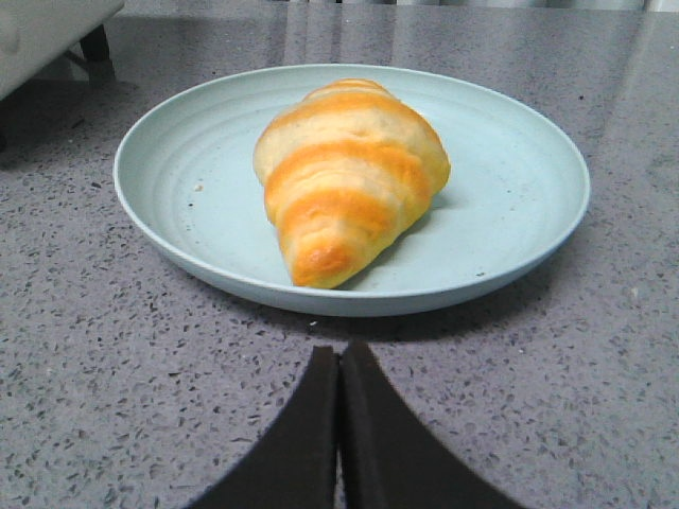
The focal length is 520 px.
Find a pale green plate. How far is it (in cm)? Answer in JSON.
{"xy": [160, 180], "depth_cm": 24.1}
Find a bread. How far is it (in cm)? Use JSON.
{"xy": [345, 175], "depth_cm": 19.4}
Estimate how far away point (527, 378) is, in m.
0.167
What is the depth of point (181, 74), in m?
0.370
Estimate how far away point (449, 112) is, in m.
0.297
